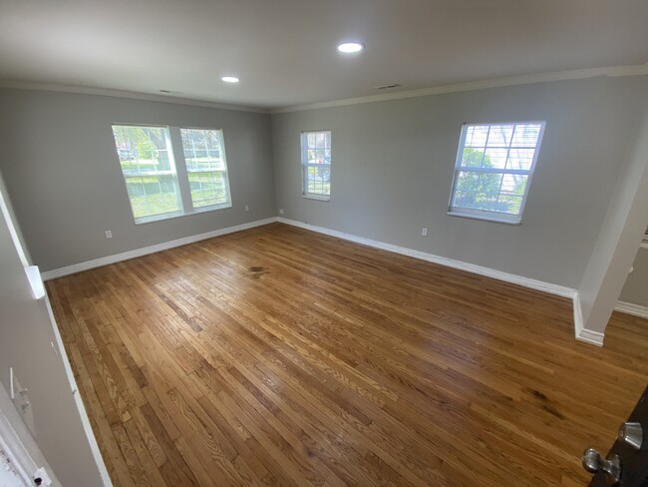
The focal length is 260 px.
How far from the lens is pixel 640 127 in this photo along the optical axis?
223cm

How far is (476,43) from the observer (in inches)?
72.8

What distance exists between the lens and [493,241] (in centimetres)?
332

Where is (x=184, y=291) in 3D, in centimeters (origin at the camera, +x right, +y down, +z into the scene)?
(-160, 56, 304)

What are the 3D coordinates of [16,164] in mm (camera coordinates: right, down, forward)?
(-3446, -888, 2949)

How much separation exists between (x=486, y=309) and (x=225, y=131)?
4820 mm

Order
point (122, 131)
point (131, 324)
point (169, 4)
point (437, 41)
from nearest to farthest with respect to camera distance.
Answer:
point (169, 4)
point (437, 41)
point (131, 324)
point (122, 131)

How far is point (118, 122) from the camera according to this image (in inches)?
140

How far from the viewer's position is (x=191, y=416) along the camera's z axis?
5.39 ft

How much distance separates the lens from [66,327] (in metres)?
2.42

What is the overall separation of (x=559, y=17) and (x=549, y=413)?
236 cm

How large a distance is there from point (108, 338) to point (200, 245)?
237 cm

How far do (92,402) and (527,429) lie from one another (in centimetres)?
275

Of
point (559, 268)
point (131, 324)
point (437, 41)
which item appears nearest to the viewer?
point (437, 41)

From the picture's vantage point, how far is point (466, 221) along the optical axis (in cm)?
348

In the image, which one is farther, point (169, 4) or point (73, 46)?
point (73, 46)

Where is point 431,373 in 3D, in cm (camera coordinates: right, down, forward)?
(80, 98, 197)

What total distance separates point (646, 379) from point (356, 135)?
403 cm

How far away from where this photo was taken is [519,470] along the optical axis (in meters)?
1.39

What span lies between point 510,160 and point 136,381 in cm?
420

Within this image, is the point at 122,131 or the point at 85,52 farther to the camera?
the point at 122,131

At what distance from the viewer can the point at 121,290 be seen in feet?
10.1
